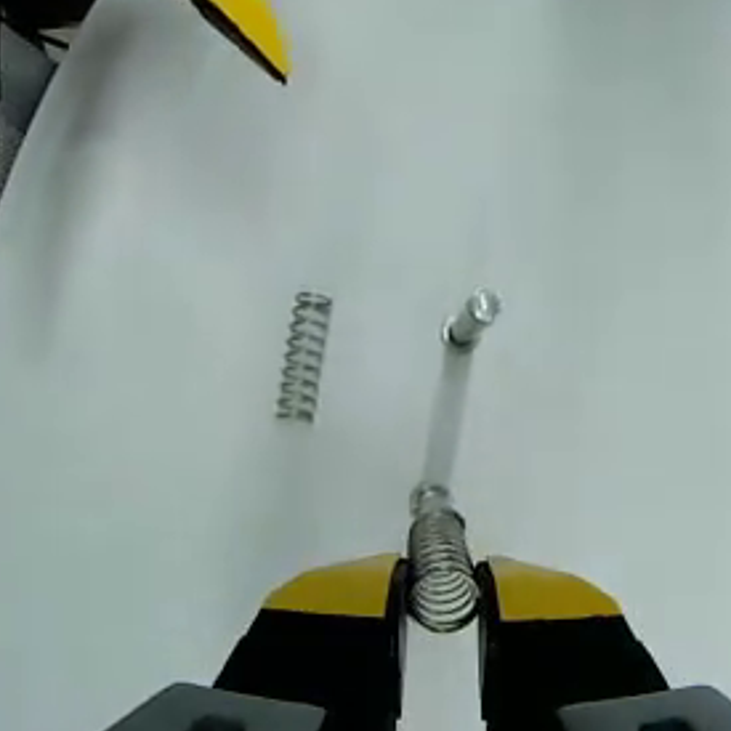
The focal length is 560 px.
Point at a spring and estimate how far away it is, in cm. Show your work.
Position in the image: (312, 312)
Edge pixels: (294, 418), (313, 294)
Size in the image = sqrt((313 - 294)^2 + (418 - 294)^2) = 125 px
Actual size ≈ 5.2 cm
Distance from the camera = focal length * actual size / size in the image = 560 * 5.2 / 125 = 23.3 cm
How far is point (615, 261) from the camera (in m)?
0.253
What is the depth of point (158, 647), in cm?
19.7
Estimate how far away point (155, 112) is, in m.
0.248
